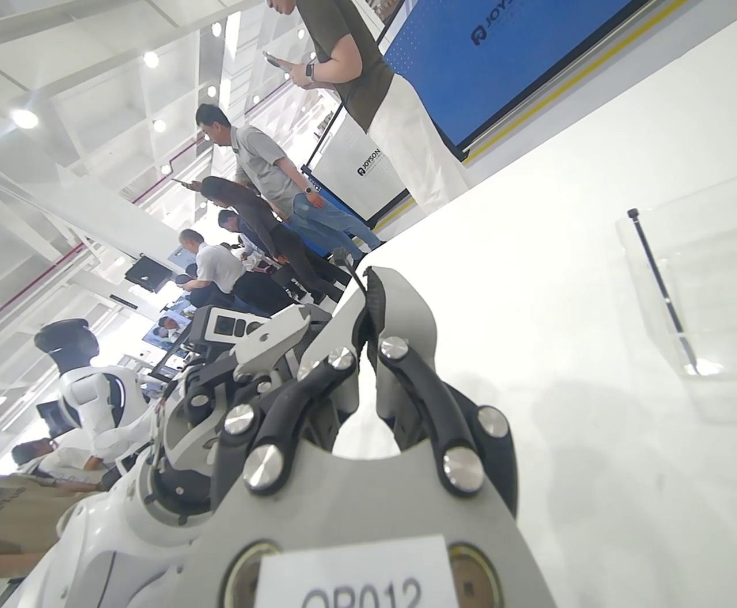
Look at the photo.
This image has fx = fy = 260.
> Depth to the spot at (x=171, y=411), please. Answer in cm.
~17.2 centimeters.
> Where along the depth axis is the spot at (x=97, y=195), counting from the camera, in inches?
~111.7 inches.
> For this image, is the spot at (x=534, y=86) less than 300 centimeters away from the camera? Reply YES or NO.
YES.
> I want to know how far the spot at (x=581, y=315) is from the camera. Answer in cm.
~20.1 centimeters.
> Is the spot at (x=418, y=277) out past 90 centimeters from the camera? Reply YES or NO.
NO.
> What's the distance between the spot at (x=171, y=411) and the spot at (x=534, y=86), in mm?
~2417 millimeters.
